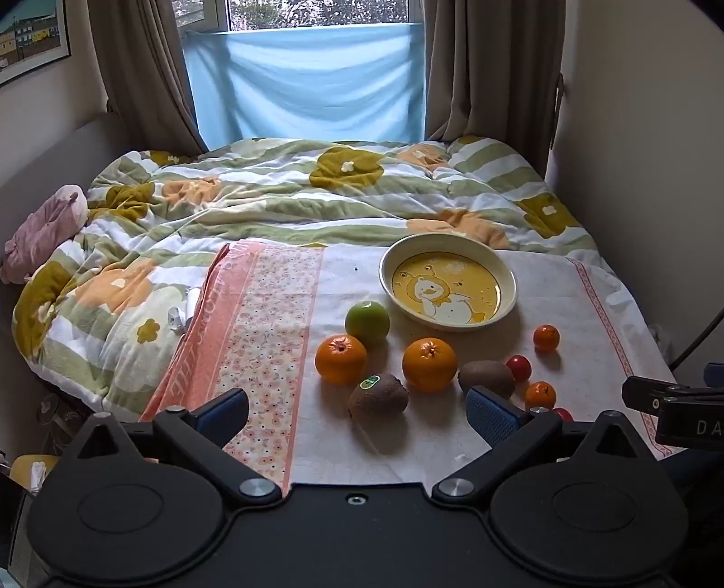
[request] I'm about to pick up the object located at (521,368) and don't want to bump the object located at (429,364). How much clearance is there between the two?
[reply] 2.9 inches
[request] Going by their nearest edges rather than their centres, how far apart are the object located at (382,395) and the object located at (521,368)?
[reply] 5.2 inches
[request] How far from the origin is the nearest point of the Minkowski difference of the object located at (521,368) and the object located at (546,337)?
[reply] 1.6 inches
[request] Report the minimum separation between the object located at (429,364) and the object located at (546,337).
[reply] 5.1 inches
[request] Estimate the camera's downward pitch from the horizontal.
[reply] 45 deg
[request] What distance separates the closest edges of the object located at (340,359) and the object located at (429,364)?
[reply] 1.6 inches
